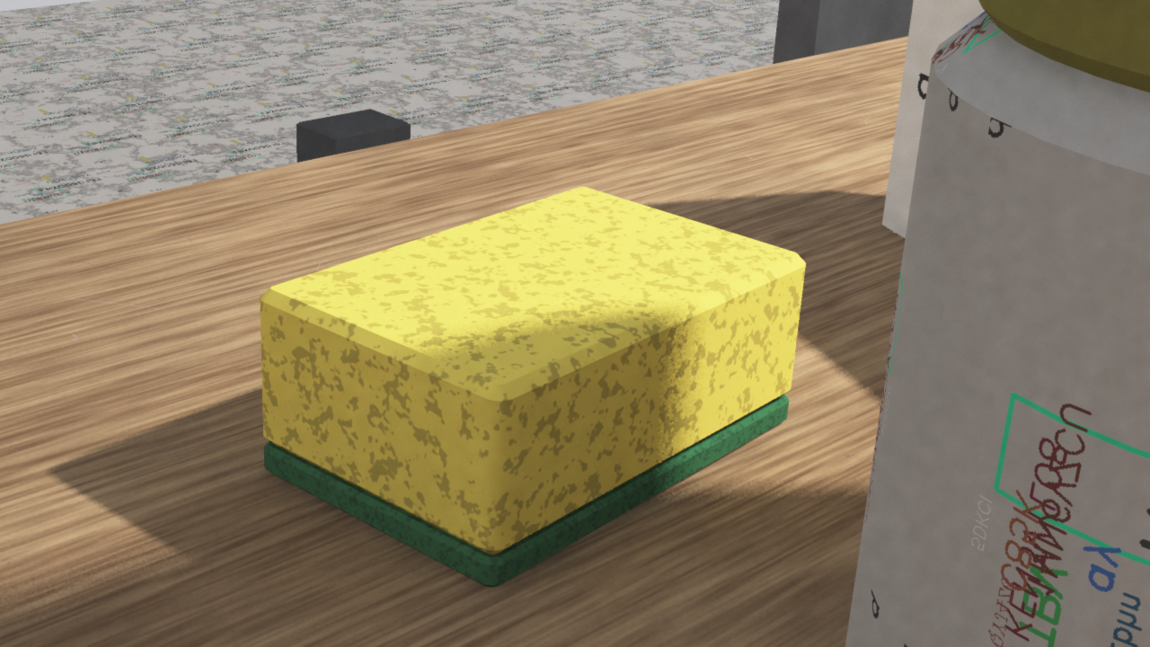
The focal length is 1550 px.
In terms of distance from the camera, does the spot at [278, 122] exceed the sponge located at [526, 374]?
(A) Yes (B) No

A

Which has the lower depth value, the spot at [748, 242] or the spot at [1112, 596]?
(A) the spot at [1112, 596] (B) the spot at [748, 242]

A

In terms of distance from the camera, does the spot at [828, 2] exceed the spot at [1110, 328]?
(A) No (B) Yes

B

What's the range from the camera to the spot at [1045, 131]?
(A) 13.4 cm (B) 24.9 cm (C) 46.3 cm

A

